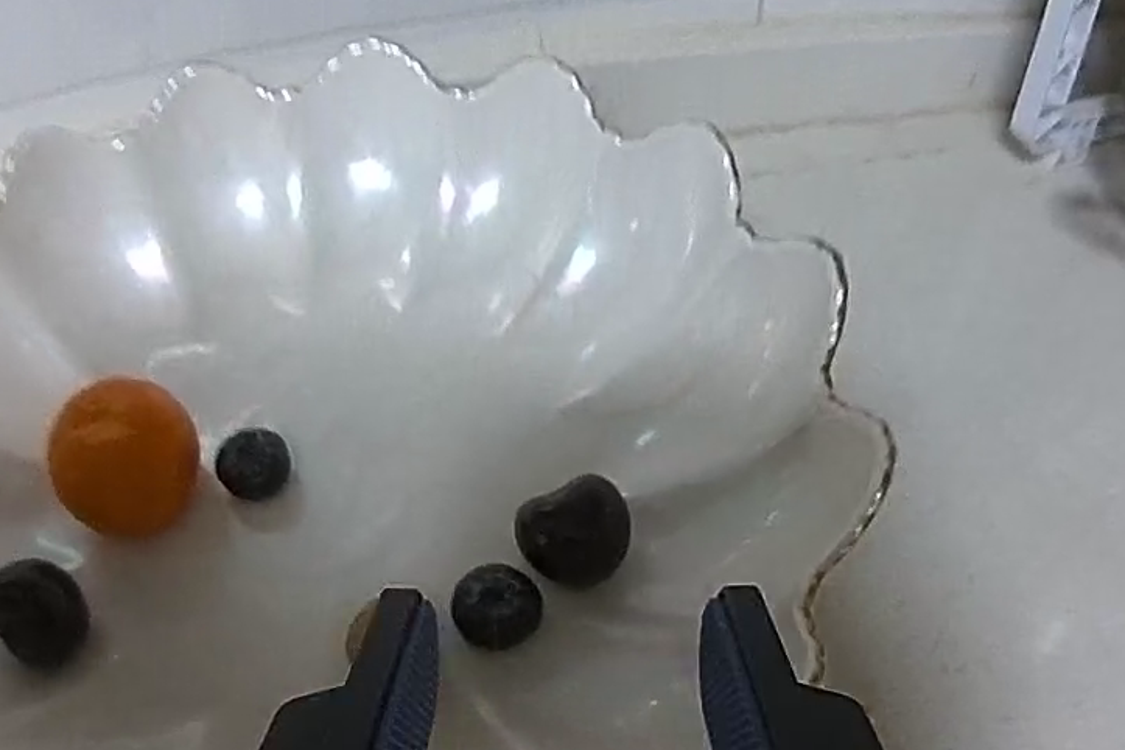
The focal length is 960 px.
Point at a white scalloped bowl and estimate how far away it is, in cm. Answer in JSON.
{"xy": [472, 301], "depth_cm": 31.1}
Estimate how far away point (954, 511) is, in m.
0.274
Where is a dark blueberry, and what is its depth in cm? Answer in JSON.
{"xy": [30, 602], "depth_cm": 21.0}
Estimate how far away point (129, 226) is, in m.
0.301
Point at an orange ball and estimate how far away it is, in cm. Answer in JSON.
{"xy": [126, 448], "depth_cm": 23.6}
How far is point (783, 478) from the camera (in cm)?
22.2
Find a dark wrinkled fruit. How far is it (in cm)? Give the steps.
Location: (574, 532)
Edges: (526, 560), (630, 510)
Size in pixels = sqrt((630 - 526)^2 + (560 - 510)^2) = 115 px
True size: about 2.9 cm
Depth = focal length * true size / size in pixels = 960 * 2.9 / 115 = 24.2 cm
